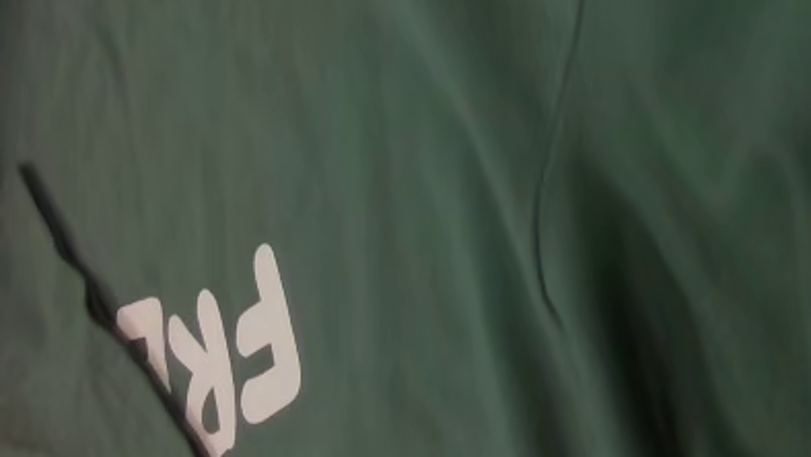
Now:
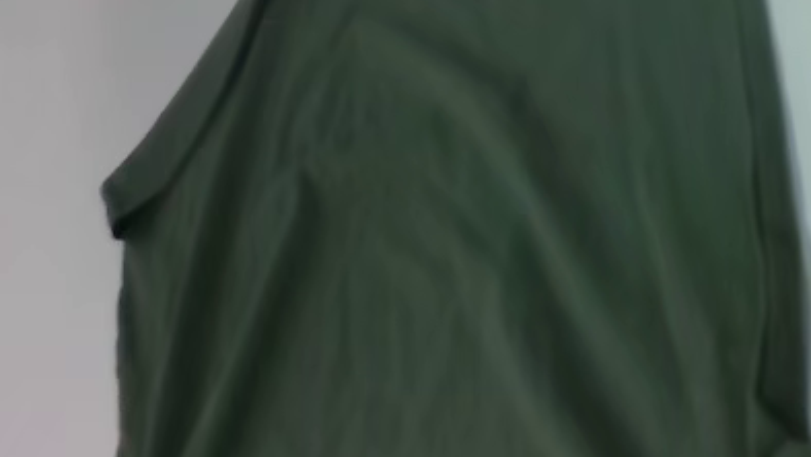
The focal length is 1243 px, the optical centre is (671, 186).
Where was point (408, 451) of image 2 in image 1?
out of view
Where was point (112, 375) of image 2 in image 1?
out of view
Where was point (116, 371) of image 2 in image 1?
out of view
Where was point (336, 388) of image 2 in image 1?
out of view
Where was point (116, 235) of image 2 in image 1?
out of view
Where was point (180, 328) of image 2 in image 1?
out of view
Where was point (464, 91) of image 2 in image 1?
out of view
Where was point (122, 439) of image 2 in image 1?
out of view
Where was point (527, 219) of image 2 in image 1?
out of view
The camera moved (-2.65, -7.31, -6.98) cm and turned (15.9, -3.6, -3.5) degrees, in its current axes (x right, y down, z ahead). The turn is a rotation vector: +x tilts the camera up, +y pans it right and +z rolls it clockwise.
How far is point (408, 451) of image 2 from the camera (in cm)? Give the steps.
In image 1: out of view, so can't triangulate
Depth by eye ~ 48.6 cm
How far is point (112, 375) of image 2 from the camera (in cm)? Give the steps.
In image 1: out of view, so can't triangulate
Depth by eye ~ 73.9 cm
